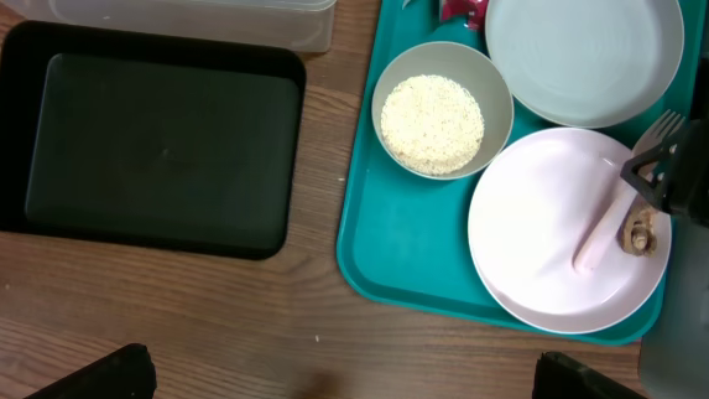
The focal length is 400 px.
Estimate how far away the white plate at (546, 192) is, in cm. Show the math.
Actual size ≈ 18.7 cm
Edge pixels: (513, 143), (618, 321)
Apparent size = √((618 - 513)² + (321 - 143)²) = 207 px
Depth = focal length · actual size / apparent size = 400 · 18.7 / 207 = 36.1 cm
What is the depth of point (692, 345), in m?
0.330
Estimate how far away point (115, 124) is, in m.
0.387
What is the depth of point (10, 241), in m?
0.382
